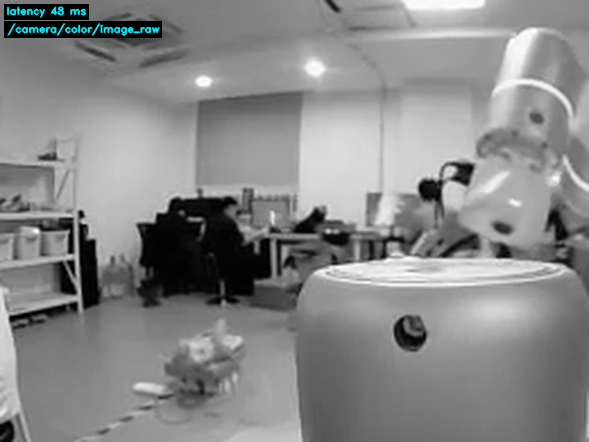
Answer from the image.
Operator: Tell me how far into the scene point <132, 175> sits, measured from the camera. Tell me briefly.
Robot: Approximately 5.52 meters.
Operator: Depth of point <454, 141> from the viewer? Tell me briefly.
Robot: 4.85 meters or so.
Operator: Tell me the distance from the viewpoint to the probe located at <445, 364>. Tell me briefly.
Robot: The probe located at <445, 364> sits about 0.06 meters away.
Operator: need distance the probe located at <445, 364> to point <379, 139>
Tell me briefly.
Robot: My estimate is 5.29 meters.
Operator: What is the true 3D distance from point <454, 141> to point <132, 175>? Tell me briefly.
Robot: ~3.72 meters
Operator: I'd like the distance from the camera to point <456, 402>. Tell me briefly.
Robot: It's 0.06 meters away.
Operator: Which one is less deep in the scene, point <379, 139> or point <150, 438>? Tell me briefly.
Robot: I'd say point <150, 438>.
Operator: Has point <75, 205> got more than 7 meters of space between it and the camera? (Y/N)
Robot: N
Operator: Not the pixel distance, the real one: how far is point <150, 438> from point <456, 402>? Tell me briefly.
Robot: Looks like 2.36 meters.
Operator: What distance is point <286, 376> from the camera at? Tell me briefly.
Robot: Depth: 2.91 meters.
